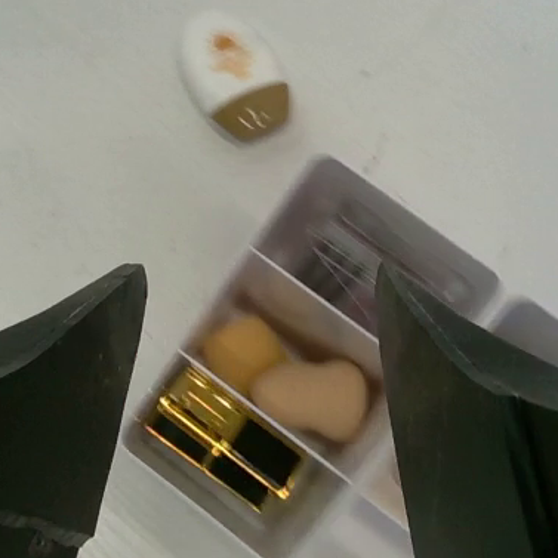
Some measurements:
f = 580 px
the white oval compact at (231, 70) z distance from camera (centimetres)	37.6
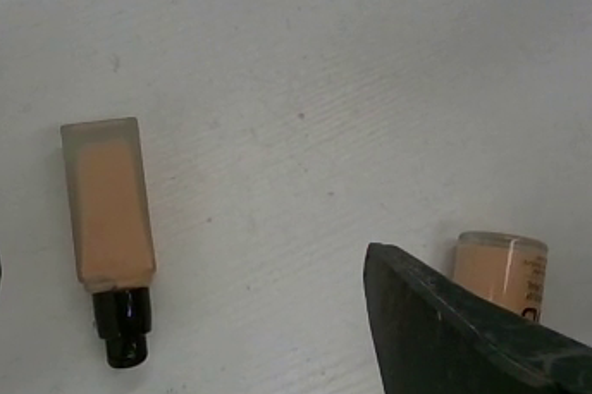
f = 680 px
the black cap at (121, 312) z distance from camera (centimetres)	27.3
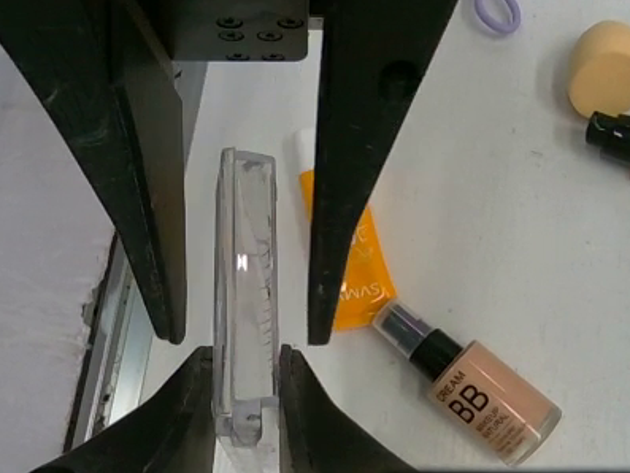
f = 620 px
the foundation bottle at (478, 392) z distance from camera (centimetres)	28.5
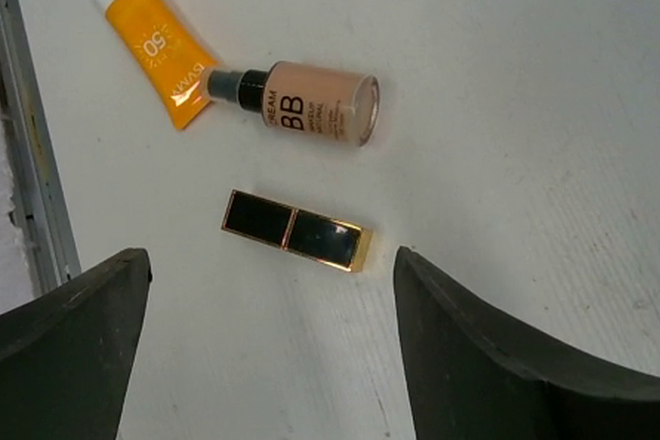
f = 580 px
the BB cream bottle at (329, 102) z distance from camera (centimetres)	28.2
